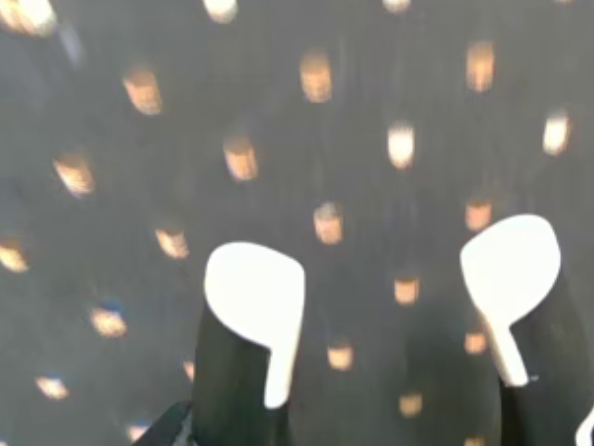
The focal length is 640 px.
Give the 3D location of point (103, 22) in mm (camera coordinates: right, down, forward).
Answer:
(-28, -30, 98)

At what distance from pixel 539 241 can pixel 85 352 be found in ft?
0.276

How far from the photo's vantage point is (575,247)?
0.113 meters

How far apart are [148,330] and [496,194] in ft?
0.219

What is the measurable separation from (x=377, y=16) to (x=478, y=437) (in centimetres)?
8.9

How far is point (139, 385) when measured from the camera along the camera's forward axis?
125mm

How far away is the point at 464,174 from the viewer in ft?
0.351

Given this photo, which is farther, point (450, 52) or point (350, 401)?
point (350, 401)

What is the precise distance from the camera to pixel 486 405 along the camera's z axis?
128 mm

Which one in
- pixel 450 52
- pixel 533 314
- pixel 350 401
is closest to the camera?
pixel 533 314

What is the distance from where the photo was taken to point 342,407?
12.8 cm

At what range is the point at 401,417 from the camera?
13.0 centimetres

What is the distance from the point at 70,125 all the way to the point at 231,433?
5.5 centimetres

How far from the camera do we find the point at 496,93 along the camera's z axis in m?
0.101

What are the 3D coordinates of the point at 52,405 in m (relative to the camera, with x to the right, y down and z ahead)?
(-0.045, 0.034, 0.128)

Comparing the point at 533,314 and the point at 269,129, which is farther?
the point at 269,129

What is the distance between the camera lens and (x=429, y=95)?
101 millimetres

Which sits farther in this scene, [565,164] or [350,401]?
[350,401]

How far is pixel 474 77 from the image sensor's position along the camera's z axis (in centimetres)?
10.0

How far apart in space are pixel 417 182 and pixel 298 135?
0.071 feet

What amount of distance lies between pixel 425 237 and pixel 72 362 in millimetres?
68

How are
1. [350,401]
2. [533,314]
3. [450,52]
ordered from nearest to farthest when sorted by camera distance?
[533,314], [450,52], [350,401]

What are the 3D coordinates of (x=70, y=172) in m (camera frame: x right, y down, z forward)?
(-0.036, -0.008, 0.108)
